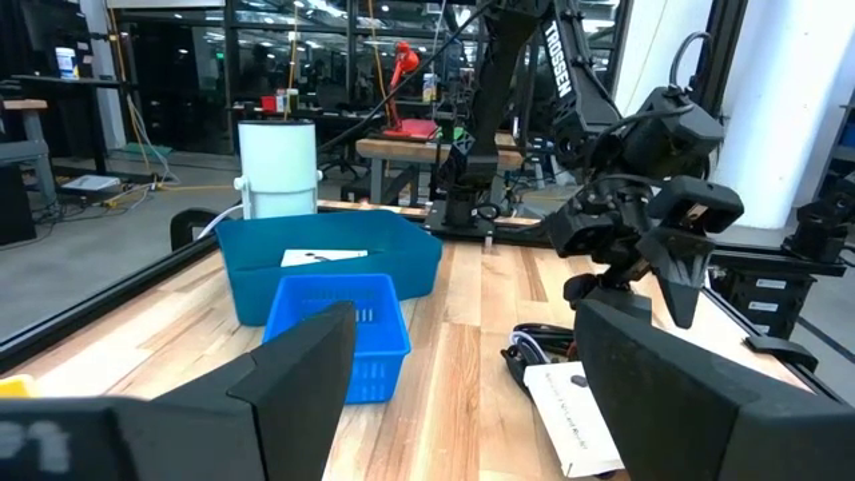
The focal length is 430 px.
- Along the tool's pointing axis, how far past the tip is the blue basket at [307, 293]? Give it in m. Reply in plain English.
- Looking down the gripper's axis, the fingertips are behind the blue basket at [307, 293] by 0.312 m.
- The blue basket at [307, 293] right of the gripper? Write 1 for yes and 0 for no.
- 0
